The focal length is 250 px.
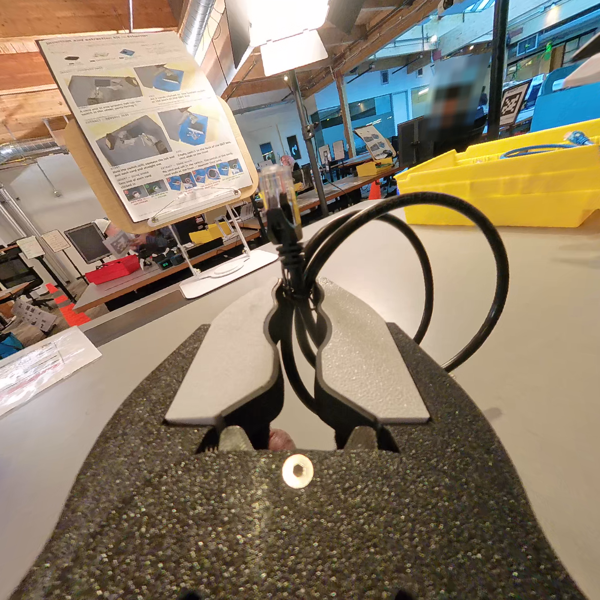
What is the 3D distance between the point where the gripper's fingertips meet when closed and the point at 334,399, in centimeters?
8.5

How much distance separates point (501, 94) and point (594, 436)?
165.7 cm

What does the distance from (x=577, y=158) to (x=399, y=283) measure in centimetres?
24.4

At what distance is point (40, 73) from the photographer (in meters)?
3.687

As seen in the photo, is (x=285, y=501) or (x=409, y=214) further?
(x=409, y=214)

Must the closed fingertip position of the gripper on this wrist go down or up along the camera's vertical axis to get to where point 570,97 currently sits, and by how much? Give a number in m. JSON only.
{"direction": "up", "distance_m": 0.509}

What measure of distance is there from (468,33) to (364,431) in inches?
313.66

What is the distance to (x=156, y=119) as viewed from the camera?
1.754 ft

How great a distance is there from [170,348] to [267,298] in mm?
322

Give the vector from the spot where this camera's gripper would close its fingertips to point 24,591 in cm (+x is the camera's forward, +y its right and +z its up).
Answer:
(-10.4, -4.2, -5.6)

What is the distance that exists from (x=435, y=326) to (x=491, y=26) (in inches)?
305.62

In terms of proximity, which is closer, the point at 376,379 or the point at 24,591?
the point at 24,591

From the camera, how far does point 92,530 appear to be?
1.78 inches

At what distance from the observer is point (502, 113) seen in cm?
220.5

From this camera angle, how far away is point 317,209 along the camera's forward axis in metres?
2.203

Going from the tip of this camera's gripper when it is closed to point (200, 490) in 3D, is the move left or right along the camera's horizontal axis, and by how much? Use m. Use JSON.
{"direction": "left", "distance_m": 0.018}

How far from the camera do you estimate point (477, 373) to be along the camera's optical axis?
0.647 feet

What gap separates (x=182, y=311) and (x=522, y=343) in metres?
0.489

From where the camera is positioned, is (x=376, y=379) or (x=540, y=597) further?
(x=376, y=379)

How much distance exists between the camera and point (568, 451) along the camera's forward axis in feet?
0.460

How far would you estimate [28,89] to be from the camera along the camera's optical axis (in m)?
3.702

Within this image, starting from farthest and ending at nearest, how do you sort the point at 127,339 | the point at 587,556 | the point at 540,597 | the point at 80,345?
the point at 80,345
the point at 127,339
the point at 587,556
the point at 540,597

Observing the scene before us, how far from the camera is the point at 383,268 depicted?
40.0 cm

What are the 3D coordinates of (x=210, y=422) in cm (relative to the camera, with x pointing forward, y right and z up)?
(6.2, -2.2, -3.0)

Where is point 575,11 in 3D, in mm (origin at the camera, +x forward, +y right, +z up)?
(4223, 4626, 4836)

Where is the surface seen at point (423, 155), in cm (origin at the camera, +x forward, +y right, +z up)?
(187.5, 91.8, 107.4)

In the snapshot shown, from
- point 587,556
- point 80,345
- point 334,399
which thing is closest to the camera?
point 334,399
